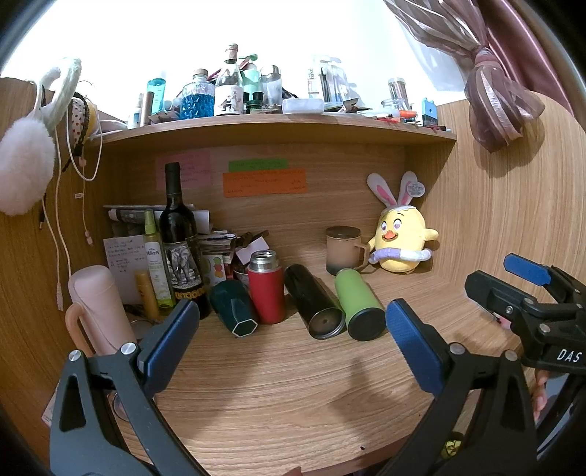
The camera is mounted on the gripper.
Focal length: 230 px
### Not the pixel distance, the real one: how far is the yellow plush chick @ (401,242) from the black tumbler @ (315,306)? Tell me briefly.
0.302m or so.

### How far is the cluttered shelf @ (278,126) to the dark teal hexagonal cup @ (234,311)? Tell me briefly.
0.318m or so.

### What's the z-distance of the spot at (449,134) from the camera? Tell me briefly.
0.384m or so.

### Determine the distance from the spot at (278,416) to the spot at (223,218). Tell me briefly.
Approximately 0.464m.

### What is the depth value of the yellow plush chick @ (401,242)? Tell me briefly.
0.512m, roughly.

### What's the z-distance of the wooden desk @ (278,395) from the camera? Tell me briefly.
Around 0.236m.

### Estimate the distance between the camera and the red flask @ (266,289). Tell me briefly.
0.370m.

